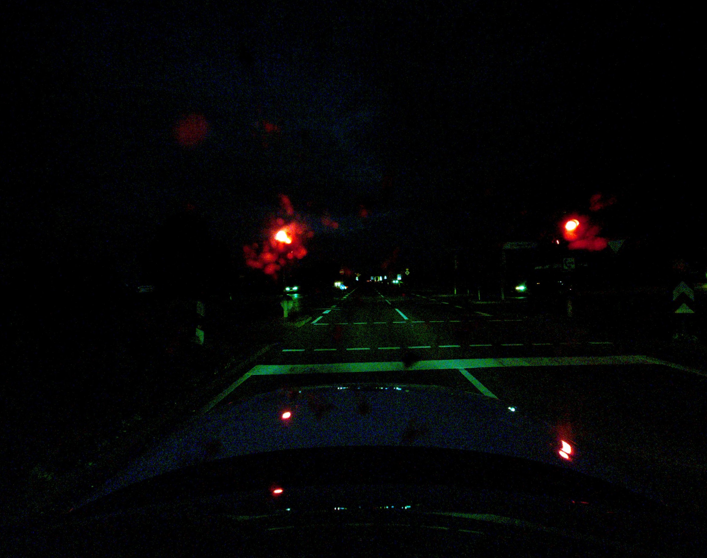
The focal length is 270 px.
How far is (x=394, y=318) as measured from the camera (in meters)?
10.9

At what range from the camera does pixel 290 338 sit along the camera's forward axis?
295 inches

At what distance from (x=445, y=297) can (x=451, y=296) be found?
2.38 metres

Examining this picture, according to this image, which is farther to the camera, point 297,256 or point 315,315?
point 315,315

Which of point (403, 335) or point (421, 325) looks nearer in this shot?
point (403, 335)

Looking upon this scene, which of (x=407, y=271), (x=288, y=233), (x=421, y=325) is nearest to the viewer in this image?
(x=421, y=325)

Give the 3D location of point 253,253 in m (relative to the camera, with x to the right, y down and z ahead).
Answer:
(-12.92, -3.30, 35.93)

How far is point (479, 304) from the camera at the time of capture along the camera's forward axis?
16.1 metres

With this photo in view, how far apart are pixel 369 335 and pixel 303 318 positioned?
3899mm

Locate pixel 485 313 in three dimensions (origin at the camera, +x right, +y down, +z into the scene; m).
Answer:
(5.80, 1.51, 11.91)

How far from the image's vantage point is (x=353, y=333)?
7.88 m

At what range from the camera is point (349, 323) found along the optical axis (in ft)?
32.5

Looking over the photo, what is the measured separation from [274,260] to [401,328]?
5.69 metres

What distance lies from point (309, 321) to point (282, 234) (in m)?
3.46

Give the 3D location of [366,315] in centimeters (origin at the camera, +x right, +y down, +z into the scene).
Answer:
(55, 157, 1199)

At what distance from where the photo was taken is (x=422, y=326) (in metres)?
8.87

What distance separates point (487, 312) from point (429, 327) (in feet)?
16.8

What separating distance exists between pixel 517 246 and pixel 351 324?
44.8 feet

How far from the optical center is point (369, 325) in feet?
30.7

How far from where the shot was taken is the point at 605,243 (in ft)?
33.2

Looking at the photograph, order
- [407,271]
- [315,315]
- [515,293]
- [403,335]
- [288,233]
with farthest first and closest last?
[407,271] → [515,293] → [315,315] → [288,233] → [403,335]

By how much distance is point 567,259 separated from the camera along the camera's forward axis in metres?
9.87

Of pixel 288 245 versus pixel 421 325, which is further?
pixel 288 245
